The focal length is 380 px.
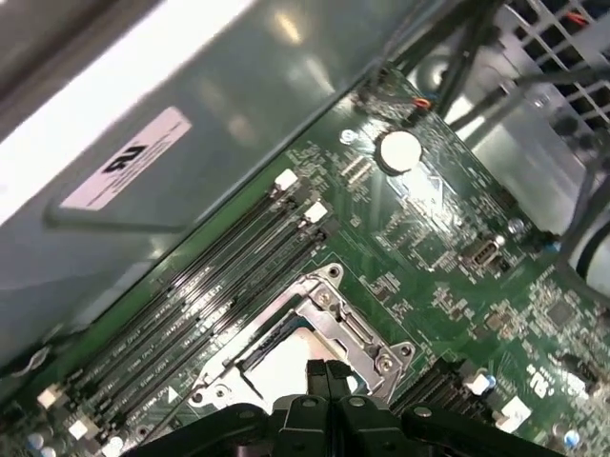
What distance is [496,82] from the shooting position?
21.4 cm

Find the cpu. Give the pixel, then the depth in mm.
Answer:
[276,370], 185 mm

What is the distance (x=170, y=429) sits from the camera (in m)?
0.19

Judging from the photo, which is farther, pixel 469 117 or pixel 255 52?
pixel 469 117

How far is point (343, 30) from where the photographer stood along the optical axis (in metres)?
0.12

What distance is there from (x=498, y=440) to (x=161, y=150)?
106mm

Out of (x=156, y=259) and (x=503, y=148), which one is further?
(x=503, y=148)

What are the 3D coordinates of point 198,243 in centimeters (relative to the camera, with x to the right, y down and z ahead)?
(-5.2, 0.5, 18.9)

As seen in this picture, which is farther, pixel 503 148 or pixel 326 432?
pixel 503 148

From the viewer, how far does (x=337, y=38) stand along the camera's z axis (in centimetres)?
11.9

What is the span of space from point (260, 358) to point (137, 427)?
0.239 feet

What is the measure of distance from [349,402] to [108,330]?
133 mm

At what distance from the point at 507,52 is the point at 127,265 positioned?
23.0cm

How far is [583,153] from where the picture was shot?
0.21m

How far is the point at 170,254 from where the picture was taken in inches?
7.45

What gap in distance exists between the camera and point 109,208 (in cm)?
9.4

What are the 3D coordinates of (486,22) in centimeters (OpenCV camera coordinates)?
(9.8, -11.3, 20.0)

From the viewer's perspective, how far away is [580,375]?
20.1 centimetres
